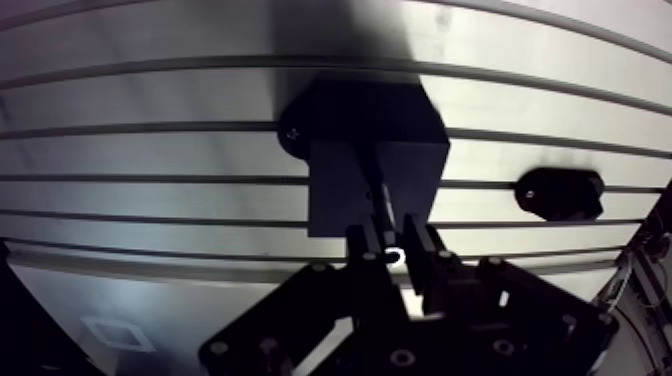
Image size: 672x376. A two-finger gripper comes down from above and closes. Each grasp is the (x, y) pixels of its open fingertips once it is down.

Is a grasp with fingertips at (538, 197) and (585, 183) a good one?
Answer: No

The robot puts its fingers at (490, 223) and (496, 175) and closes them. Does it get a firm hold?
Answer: No

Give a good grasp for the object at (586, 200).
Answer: [[536, 222], [576, 157]]

